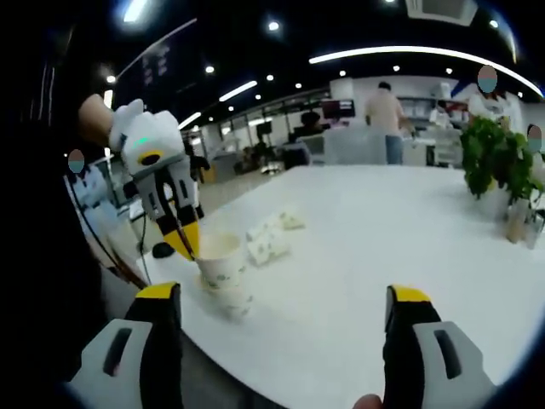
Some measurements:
### Let me know whether the table at (382, 239) is farther from the camera than 0.2 m. Reply YES or NO.
YES.

### depth from camera for point (359, 313)
Answer in meters. No need to be exact.
0.2

### Point (220, 93) — depth? Answer in meters. No need to be exact.
4.1

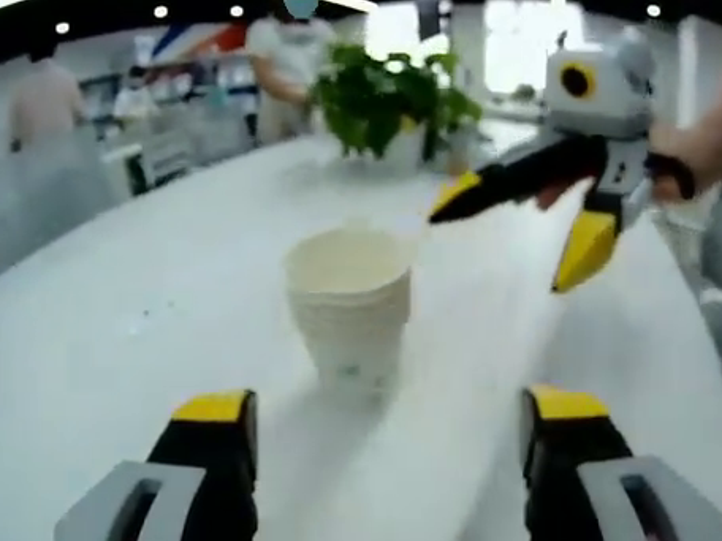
### Let me know whether point (480, 56) is farther from the camera than 8.7 m. Reply YES or NO.
NO.

### depth from camera for the leafy potted plant at (385, 98)
Answer in meters. No need to be exact.
0.6

### Point (456, 21) — depth? Answer in meters. No need to be exact.
4.1

